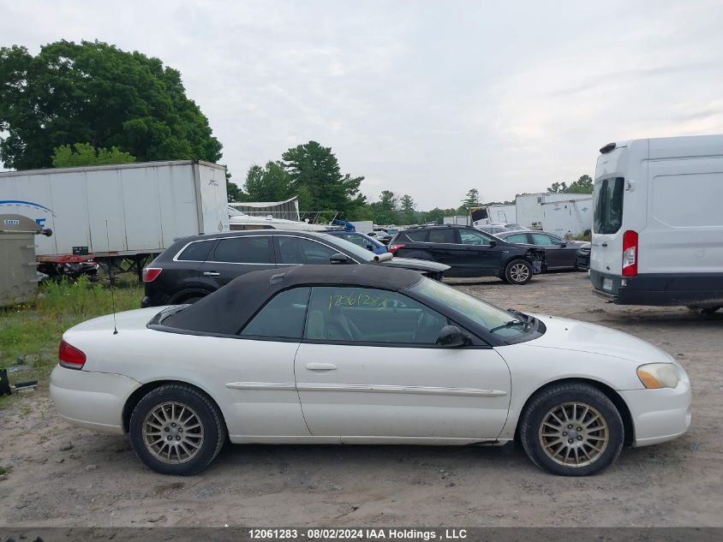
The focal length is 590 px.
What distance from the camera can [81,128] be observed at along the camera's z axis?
38670 millimetres

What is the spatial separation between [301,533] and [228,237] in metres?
6.05

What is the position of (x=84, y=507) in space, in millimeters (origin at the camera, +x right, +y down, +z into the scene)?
(-1798, 1534, 3800)

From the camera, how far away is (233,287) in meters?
4.60

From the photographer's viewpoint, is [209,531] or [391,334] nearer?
[209,531]

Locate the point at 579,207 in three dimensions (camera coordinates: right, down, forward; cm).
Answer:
(1241, -361, 3333)

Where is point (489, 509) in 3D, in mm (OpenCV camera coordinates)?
(783, 1456, 3579)

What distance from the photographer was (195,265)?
853 cm

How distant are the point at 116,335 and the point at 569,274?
15.9 m

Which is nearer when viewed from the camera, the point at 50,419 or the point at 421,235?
the point at 50,419

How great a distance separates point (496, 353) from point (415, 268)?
5.08 m

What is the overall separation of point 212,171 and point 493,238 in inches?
335

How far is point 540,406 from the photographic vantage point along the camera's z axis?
3939 mm

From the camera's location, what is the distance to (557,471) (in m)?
3.95

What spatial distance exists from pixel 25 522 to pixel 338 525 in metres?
1.95

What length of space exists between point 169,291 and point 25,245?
555 cm

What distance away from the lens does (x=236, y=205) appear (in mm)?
42225

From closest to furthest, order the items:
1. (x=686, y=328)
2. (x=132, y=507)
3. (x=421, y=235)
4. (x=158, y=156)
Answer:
(x=132, y=507)
(x=686, y=328)
(x=421, y=235)
(x=158, y=156)

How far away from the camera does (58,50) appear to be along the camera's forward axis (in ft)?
126

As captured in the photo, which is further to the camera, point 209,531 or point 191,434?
point 191,434

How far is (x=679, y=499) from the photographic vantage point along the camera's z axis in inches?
143

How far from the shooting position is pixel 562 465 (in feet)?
12.9

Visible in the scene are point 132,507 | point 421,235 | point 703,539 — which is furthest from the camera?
point 421,235
